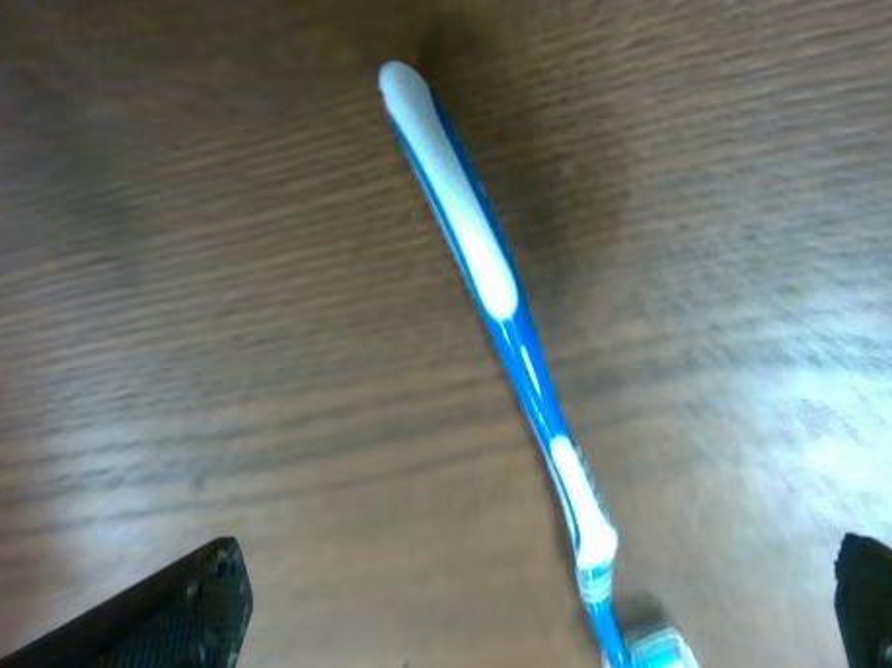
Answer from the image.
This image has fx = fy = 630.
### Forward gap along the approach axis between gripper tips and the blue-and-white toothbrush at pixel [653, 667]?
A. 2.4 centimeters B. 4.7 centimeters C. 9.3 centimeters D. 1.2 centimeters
B.

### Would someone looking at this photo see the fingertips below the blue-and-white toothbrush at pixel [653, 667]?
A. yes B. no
B.

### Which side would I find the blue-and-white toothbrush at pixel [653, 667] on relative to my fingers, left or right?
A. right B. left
A.

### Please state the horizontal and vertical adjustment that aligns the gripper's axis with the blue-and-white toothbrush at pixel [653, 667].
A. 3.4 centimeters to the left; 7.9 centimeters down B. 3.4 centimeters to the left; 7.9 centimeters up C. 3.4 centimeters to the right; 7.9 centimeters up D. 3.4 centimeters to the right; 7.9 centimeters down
D.

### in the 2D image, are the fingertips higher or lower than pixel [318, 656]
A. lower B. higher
B.

